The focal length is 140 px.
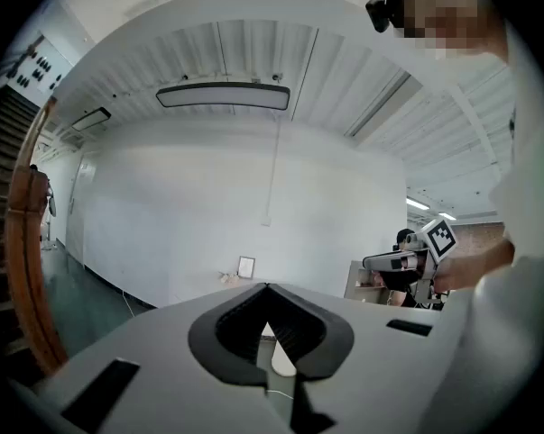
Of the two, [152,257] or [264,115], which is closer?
[152,257]

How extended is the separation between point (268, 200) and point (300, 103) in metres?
1.165

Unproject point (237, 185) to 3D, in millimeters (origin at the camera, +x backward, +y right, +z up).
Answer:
(-1396, -363, 340)

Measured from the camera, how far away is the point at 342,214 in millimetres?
1444

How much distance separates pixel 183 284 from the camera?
124.2cm

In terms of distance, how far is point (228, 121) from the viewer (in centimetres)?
147.4

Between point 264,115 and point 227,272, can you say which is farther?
point 264,115

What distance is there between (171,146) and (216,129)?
0.620 metres

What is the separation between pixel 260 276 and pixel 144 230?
1.464m

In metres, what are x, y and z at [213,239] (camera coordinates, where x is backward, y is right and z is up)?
(-1.321, -0.599, -0.228)

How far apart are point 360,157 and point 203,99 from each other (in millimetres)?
1914

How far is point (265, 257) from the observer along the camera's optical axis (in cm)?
133.8

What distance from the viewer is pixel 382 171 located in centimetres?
156.6

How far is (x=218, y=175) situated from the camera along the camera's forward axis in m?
1.393

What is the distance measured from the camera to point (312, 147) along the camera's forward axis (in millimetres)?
1505

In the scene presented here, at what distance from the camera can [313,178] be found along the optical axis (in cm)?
146.1

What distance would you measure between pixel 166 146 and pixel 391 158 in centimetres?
322.5

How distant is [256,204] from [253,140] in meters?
0.774

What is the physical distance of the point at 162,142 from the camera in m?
1.391

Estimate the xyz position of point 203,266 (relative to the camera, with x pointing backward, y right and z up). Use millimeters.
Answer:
(-1284, -711, -523)
